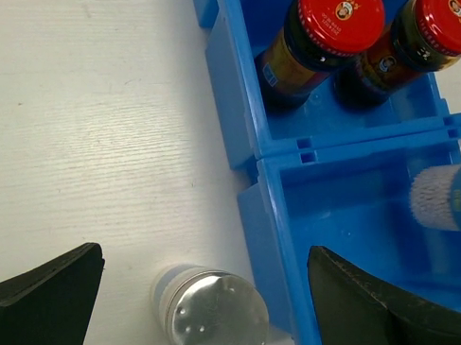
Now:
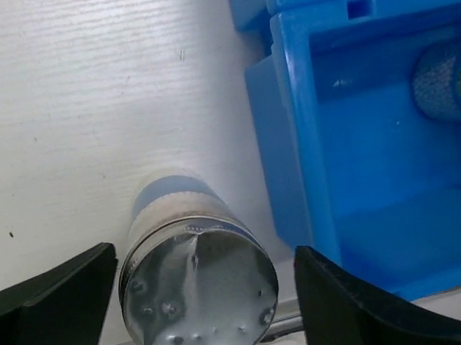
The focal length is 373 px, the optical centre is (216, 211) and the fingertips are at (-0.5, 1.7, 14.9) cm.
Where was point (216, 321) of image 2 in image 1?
[230, 340]
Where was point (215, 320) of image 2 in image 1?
[229, 340]
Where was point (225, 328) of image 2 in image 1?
out of view
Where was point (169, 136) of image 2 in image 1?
[182, 239]
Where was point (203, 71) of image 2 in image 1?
[207, 195]
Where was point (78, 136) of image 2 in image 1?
[115, 237]
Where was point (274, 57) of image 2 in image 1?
[260, 183]
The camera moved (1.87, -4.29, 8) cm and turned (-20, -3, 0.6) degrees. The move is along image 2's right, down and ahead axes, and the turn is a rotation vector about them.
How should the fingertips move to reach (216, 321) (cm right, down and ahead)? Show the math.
In image 1: (230, 340)
Lens distortion: small
Without the rotation = (230, 340) rotated by (20, 3, -0.6) degrees = (249, 205)
Parallax in y = 205 - 321 = -116 px
Pixels from centre = 205 - 211 = -6 px
Depth = (focal length * move down - pixels from centre * move ahead) / parallax = (373 * (-4.29) - (-6) * 8) / (-116) = (-1600.17 - (-48)) / (-116) = -1552.17 / (-116) = 13.4 cm
Right of the camera = (x - centre x) * depth / focal length = (216 - 216) * 13.4 / 373 = 0.0 cm
Down from the camera = (y - centre y) * depth / focal length = (321 - 211) * 13.4 / 373 = 4.0 cm
From the fingertips = (right, down, depth) - fingertips = (0.0, 4.0, 13.4) - (-0.5, 1.7, 14.9) = (0.5, 2.3, -1.5) cm
Between the fingers? maybe
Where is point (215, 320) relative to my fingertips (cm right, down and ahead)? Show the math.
In image 1: (229, 340)
Lens distortion: small
Without the rotation = (229, 340) rotated by (20, 3, -0.6) degrees = (248, 205)
Parallax in y = 205 - 320 = -115 px
Pixels from centre = 205 - 211 = -6 px
Depth = (focal length * move down - pixels from centre * move ahead) / parallax = (373 * (-4.29) - (-6) * 8) / (-115) = (-1600.17 - (-48)) / (-115) = -1552.17 / (-115) = 13.5 cm
Right of the camera = (x - centre x) * depth / focal length = (215 - 216) * 13.5 / 373 = 0.0 cm
Down from the camera = (y - centre y) * depth / focal length = (320 - 211) * 13.5 / 373 = 3.9 cm
From the fingertips = (right, down, depth) - fingertips = (0.0, 3.9, 13.5) - (-0.5, 1.7, 14.9) = (0.5, 2.2, -1.4) cm
Between the fingers? maybe
